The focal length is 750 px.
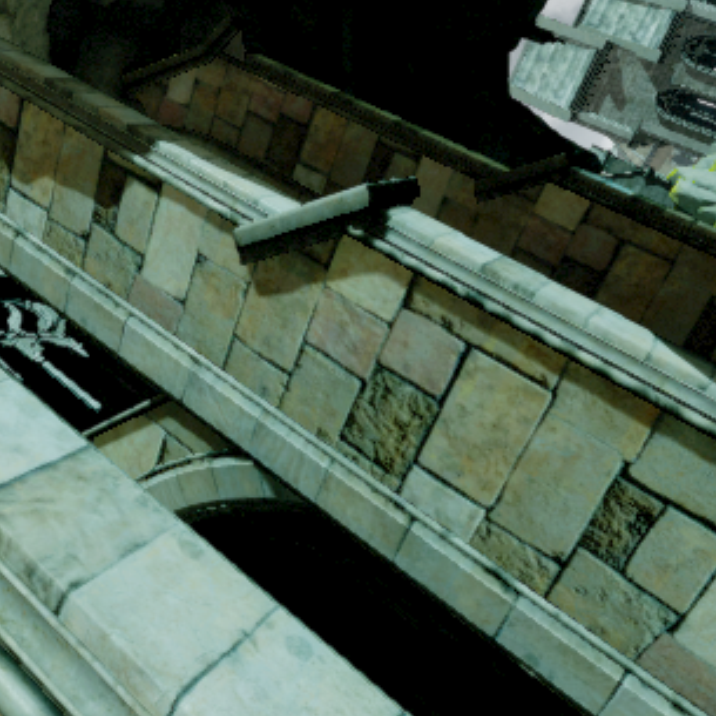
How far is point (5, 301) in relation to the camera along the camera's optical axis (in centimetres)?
1380

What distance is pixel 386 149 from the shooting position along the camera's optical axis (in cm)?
1191

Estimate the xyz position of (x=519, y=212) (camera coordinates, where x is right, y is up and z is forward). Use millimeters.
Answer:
(2359, 2191, 11174)

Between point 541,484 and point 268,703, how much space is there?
4.12 m

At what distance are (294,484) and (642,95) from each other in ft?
157

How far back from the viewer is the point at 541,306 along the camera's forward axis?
5.50 m

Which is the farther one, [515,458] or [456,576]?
[456,576]

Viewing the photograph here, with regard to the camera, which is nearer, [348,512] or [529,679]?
[348,512]

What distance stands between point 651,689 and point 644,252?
637 centimetres

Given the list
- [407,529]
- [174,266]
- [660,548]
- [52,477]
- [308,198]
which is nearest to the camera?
[52,477]

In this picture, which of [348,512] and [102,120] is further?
[102,120]

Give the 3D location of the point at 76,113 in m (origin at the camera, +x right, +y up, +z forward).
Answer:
(-2.85, 2.48, 7.18)

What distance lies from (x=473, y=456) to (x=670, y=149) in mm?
70192

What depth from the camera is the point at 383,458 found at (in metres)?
6.41

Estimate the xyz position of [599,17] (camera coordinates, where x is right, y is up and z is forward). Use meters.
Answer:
(15.69, 22.40, 48.77)

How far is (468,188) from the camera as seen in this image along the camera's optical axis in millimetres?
11450

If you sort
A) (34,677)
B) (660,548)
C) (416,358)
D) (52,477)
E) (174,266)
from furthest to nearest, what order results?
(174,266) → (416,358) → (660,548) → (52,477) → (34,677)

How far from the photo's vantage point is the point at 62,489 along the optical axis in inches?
90.0

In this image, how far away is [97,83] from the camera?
14.1 m

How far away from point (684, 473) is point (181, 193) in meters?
4.63

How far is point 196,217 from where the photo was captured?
6.72m

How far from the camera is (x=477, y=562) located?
6154 millimetres

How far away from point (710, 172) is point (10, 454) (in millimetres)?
46362
